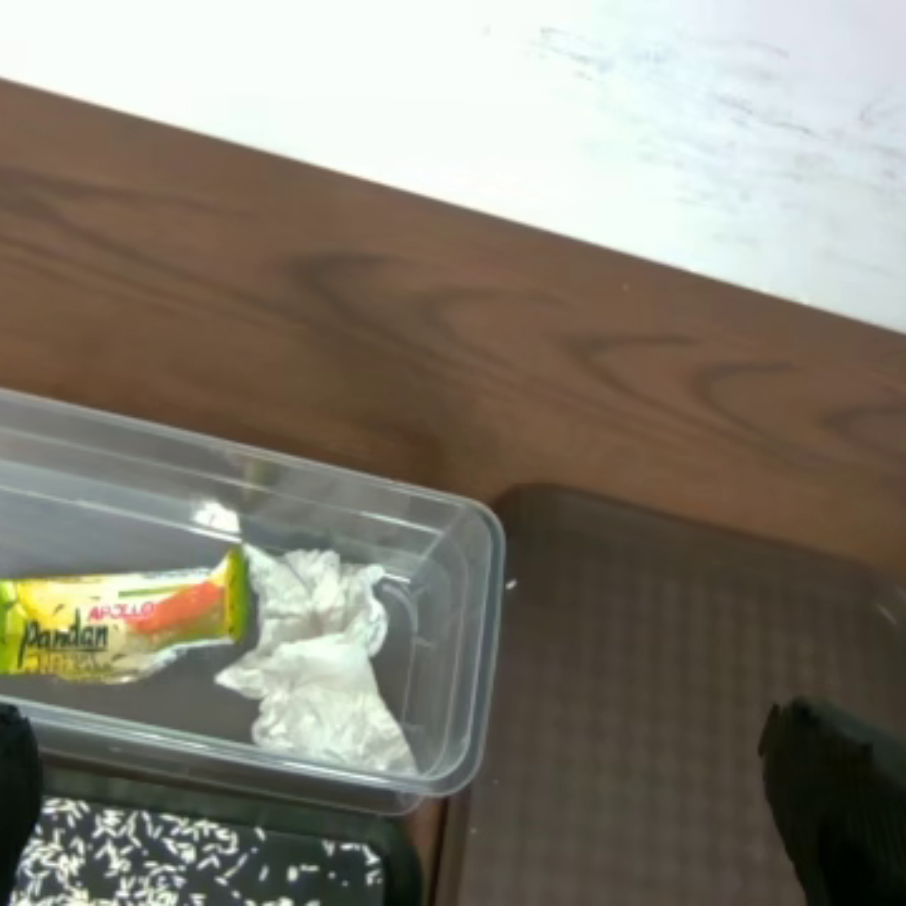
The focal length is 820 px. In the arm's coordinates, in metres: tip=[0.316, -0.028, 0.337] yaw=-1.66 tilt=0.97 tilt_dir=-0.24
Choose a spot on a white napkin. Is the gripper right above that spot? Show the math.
White napkin: at (318, 660)
Where the gripper would land: (233, 859)
Gap right in the picture ≈ 0.030 m
Gap up in the picture ≈ 0.087 m
Picture right, in the arm's axes = (cos(yaw), sin(yaw)) = (cos(-1.66), sin(-1.66)) = (-0.089, -0.996)
Picture up, in the arm's axes = (-sin(yaw), cos(yaw)) = (0.996, -0.089)
Move = gap right × picture right + gap up × picture up = 0.030 × (-0.089, -0.996) + 0.087 × (0.996, -0.089) = (0.084, -0.038) m
New position = tip + move = (0.316, -0.028) + (0.084, -0.038) = (0.400, -0.066) m
Distance to move = √(0.084² + (-0.038)²) = 0.092 m
Lined up (within 0.02 m)? 0.092 ≥ 0.02, so no
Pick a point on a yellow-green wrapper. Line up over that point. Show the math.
Yellow-green wrapper: at (117, 625)
Where the gripper would land: (233, 859)
Gap right in the picture ≈ -0.071 m
Gap up in the picture ≈ 0.106 m
Picture right, in the arm's axes = (cos(yaw), sin(yaw)) = (cos(-1.66), sin(-1.66)) = (-0.089, -0.996)
Picture up, in the arm's axes = (-sin(yaw), cos(yaw)) = (0.996, -0.089)
Move = gap right × picture right + gap up × picture up = -0.071 × (-0.089, -0.996) + 0.106 × (0.996, -0.089) = (0.112, 0.061) m
New position = tip + move = (0.316, -0.028) + (0.112, 0.061) = (0.428, 0.033) m
Distance to move = √(0.112² + 0.061²) = 0.128 m
Lined up to begin with (within 0.02 m)? 0.128 ≥ 0.02, so no
